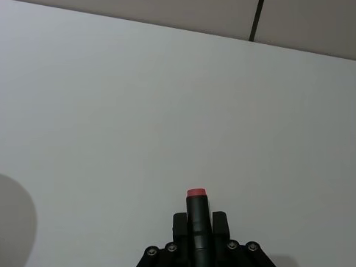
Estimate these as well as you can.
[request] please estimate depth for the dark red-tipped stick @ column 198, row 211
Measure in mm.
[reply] 158 millimetres
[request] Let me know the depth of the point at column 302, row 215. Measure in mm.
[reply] 192 millimetres
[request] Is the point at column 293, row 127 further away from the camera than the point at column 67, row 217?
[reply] yes
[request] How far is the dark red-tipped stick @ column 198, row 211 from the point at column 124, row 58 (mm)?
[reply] 172 millimetres
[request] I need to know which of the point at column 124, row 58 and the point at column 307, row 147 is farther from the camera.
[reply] the point at column 124, row 58
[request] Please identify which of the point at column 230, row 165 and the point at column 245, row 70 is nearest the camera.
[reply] the point at column 230, row 165
